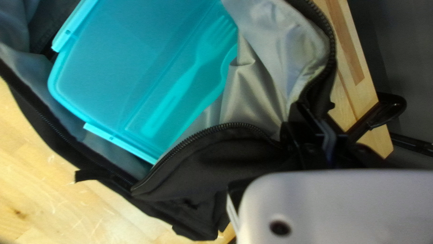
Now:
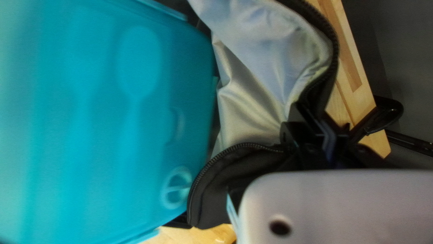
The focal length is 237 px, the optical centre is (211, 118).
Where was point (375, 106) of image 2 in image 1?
[377, 101]
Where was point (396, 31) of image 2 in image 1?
[397, 28]
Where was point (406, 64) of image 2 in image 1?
[407, 61]
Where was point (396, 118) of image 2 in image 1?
[399, 113]
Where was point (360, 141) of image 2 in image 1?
[362, 138]
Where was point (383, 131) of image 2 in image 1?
[385, 127]
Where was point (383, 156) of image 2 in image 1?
[384, 156]
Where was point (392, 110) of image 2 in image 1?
[395, 104]
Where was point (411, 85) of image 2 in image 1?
[412, 84]
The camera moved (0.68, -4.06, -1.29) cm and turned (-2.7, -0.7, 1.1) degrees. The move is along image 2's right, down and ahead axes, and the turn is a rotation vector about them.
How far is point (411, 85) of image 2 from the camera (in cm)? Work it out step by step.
Same point in image 1: (412, 84)
Lens distortion: small
Without the rotation = (412, 84) rotated by (2.7, 0.7, -1.1) degrees = (418, 68)
Shift in y = 68 - 85 = -17 px
Pixels from centre = 68 - 118 = -50 px
Depth = (focal length * move down - pixels from centre * move ahead) / shift = (237 * (-4.06) - (-50) * (-1.29)) / (-17) = (-962.22 - 64.5) / (-17) = -1026.72 / (-17) = 60.4 cm
